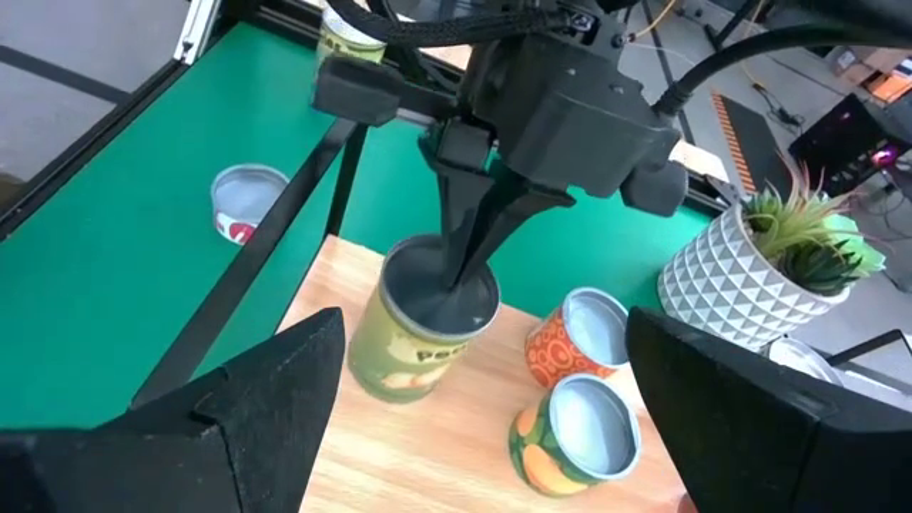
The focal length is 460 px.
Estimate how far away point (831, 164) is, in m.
2.921
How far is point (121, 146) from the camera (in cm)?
39.2
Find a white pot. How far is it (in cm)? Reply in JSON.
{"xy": [727, 292], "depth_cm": 45.1}
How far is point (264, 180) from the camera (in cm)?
39.2
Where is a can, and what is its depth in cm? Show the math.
Position in the image: (422, 319)
Opposite edges: (372, 295), (463, 351)
Apparent span = sqrt((463 - 372)^2 + (351 - 295)^2) = 107 px
Real span: about 5.9 cm
Distance from the camera = focal length * real span / apparent span = 460 * 5.9 / 107 = 25.4 cm
